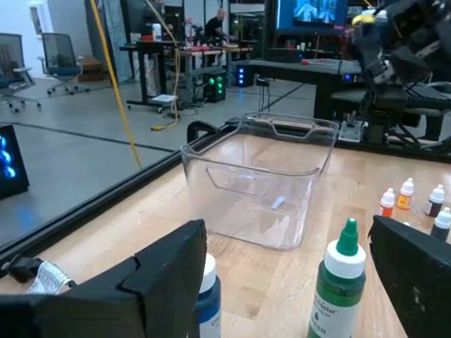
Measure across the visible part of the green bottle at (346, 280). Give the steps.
Physical size ≈ 3.2 cm
Edge pixels: (317, 276), (363, 283)
Size in pixels = √((363 − 317)² + (283 − 276)²) = 47 px
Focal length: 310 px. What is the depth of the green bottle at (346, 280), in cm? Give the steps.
Depth = focal length × physical size ÷ size in pixels = 310 × 3.2 ÷ 47 = 21.1 cm
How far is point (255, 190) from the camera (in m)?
0.338
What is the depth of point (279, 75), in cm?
119.7
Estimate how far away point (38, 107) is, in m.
3.785
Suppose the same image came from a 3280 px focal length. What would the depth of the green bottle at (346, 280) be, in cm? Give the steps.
Depth = focal length × physical size ÷ size in pixels = 3280 × 3.2 ÷ 47 = 223.3 cm
